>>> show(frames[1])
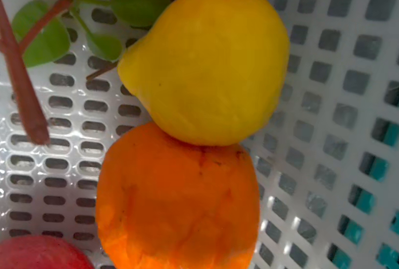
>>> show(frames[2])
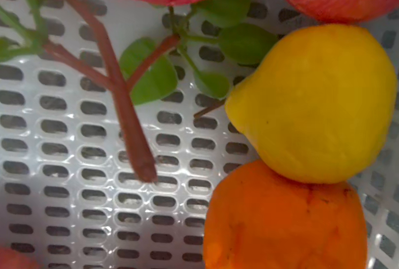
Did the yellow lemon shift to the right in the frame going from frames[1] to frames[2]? yes
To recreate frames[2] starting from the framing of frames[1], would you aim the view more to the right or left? left
